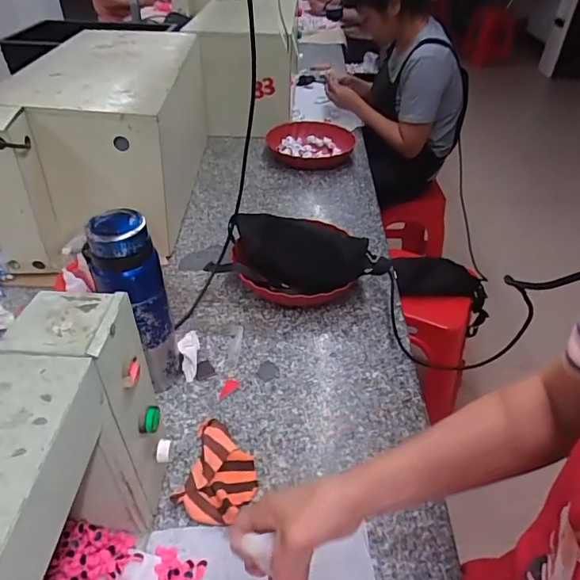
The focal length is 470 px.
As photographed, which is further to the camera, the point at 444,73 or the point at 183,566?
the point at 444,73

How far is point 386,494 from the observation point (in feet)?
1.302

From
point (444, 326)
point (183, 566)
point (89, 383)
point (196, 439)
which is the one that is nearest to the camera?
point (89, 383)

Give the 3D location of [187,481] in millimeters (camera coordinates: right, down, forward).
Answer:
(-127, 237, 582)

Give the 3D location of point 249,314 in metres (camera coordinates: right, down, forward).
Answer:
(-0.072, 0.043, 0.831)

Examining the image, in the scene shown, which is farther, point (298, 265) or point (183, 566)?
point (298, 265)

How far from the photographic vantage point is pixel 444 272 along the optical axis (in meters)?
1.267

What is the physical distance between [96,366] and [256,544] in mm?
200

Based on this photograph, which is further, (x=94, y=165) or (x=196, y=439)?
(x=94, y=165)

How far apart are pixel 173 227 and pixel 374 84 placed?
838 mm

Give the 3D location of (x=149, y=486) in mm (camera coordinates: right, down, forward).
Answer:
(-173, 242, 578)

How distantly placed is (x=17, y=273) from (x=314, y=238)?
21.57 inches

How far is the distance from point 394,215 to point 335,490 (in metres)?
1.362

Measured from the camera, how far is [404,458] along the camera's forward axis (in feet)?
1.342

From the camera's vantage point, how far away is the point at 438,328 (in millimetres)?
1242

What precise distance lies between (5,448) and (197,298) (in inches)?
22.31

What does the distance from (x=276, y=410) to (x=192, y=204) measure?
604 mm

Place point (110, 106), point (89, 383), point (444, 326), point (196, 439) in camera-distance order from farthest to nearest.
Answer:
point (444, 326)
point (110, 106)
point (196, 439)
point (89, 383)

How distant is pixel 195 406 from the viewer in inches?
26.88

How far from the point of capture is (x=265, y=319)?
82.1 centimetres

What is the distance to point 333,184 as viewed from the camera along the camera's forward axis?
119.9 centimetres

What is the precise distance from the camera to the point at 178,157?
1.458 m

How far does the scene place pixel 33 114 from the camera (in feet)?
2.479
